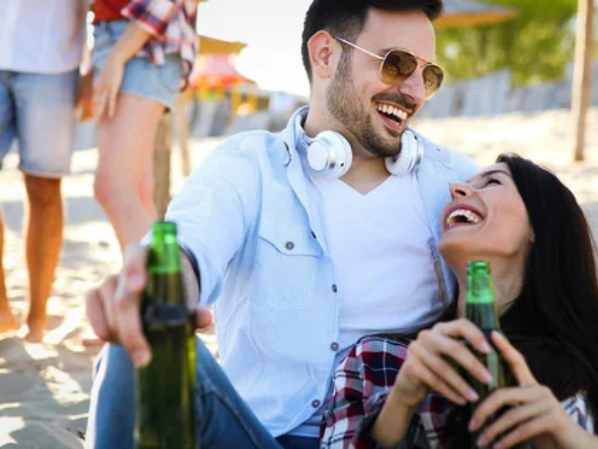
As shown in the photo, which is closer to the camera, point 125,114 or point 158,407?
point 158,407

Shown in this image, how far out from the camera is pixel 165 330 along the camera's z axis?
1.36m

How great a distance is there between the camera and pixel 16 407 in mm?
3104

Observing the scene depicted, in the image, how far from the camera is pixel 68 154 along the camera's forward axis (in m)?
3.79

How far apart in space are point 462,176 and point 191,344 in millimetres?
1469

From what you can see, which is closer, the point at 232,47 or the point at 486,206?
the point at 486,206

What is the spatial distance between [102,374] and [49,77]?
227 cm

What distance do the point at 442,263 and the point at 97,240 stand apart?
16.1ft

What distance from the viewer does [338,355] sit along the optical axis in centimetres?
218

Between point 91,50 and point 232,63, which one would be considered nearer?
point 91,50

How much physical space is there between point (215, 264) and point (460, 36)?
32341 millimetres

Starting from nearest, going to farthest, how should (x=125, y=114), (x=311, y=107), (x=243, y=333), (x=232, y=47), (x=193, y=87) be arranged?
(x=243, y=333), (x=311, y=107), (x=125, y=114), (x=232, y=47), (x=193, y=87)

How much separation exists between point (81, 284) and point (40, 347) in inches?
58.5

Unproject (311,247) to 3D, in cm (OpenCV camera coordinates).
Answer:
(4, 6, 225)

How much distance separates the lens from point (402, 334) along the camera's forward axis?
2.15 meters

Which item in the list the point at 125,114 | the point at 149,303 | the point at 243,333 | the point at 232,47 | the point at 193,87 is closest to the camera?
the point at 149,303

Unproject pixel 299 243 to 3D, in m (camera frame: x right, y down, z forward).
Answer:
(0.00, 0.05, 2.25)

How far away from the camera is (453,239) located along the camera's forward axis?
7.21 feet

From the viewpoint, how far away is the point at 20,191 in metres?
10.3

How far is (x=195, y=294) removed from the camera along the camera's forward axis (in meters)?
1.80

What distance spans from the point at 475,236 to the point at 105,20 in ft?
6.96

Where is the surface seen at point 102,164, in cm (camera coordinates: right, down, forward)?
(-82, -25, 349)

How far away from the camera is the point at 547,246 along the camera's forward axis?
7.10ft
